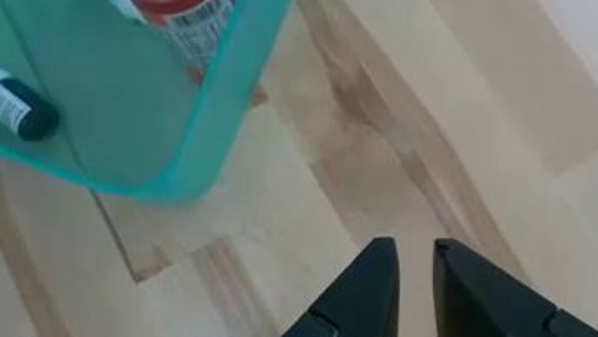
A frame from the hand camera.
A string stretched from point x=197, y=18 to the tray at x=117, y=106 would measure 86 millimeters.
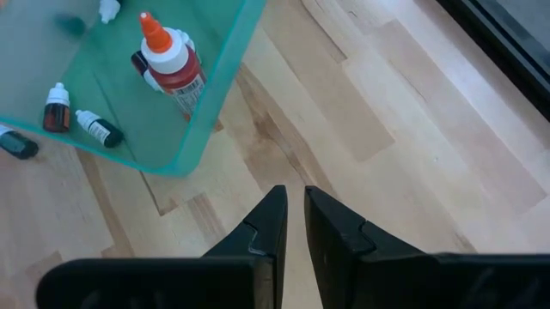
A string stretched from point x=467, y=239 to the orange-tipped red bottle at x=170, y=66 would measure 274 millimeters.
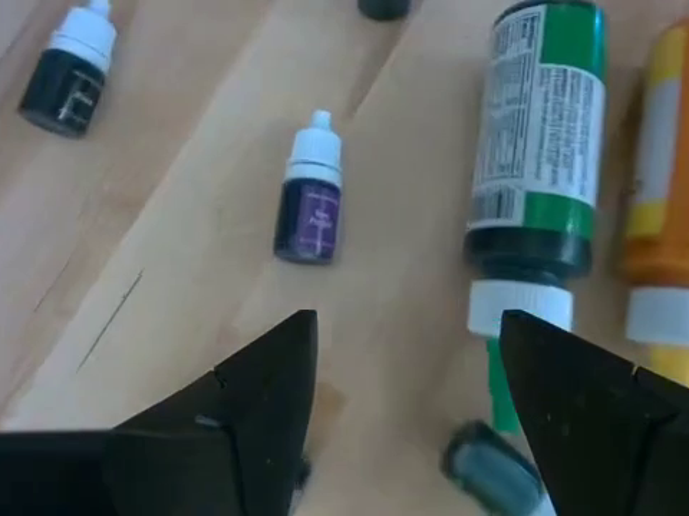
A string stretched from the small dark bottle at x=493, y=466 to point x=546, y=209 would measure 69 millimeters.
